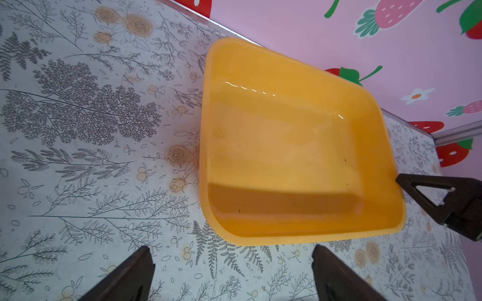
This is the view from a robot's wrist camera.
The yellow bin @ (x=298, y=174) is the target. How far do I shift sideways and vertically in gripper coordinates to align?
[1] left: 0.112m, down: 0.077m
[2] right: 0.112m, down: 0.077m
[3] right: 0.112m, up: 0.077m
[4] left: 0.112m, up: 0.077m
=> [2]
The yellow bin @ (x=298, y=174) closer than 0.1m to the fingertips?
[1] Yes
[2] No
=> [2]
